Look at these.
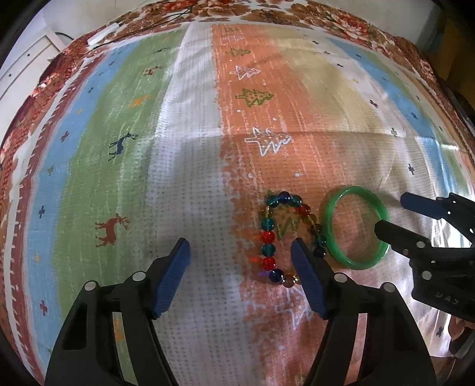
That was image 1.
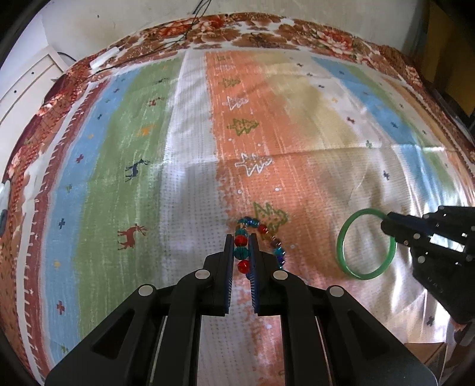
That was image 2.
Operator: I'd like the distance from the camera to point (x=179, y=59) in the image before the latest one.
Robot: 0.219 m
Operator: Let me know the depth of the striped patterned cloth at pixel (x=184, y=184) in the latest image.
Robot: 0.187 m
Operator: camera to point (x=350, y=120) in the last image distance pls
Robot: 0.251 m
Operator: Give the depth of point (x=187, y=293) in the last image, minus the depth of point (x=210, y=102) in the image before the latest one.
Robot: -0.112 m
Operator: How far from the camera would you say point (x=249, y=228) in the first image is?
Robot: 0.125 m
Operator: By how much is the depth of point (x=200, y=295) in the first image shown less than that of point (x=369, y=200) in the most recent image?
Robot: 0.078 m
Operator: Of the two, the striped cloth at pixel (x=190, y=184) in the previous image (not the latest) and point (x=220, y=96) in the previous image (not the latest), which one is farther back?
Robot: point (x=220, y=96) in the previous image (not the latest)
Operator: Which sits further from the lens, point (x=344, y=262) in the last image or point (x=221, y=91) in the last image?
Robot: point (x=221, y=91) in the last image
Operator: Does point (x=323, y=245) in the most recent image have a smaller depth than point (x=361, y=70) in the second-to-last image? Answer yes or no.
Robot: yes
